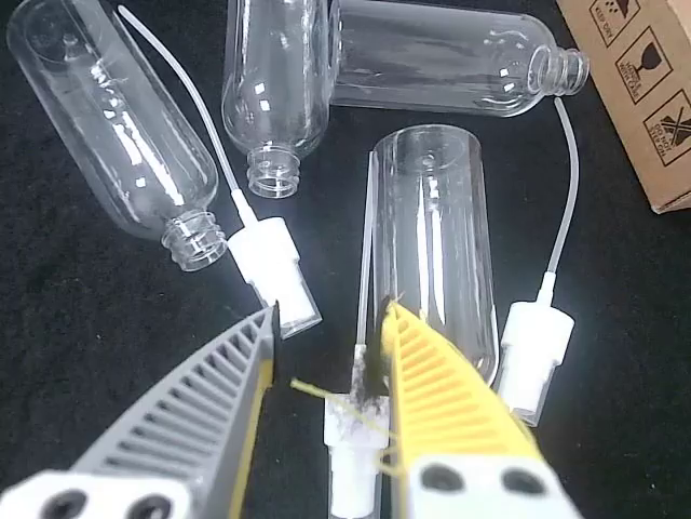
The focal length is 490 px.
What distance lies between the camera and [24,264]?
0.769 ft

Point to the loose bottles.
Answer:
(433, 237)

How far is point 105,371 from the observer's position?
210 millimetres

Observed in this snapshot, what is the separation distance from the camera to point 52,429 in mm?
200

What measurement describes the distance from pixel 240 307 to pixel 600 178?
0.630ft

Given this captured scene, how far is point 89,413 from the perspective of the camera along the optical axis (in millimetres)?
202

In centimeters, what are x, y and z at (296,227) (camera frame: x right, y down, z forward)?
(-2.4, -1.7, 23.6)

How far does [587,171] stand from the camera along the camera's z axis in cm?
25.3

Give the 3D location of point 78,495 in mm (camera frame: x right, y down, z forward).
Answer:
(-39, 34, 70)

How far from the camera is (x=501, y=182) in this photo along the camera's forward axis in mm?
249

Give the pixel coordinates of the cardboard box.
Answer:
(648, 102)

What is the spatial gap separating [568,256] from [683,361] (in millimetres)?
64

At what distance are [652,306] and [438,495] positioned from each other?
0.633 ft

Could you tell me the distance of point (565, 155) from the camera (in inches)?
10.09

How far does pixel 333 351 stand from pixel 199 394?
0.112 m

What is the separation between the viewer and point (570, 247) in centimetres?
23.4
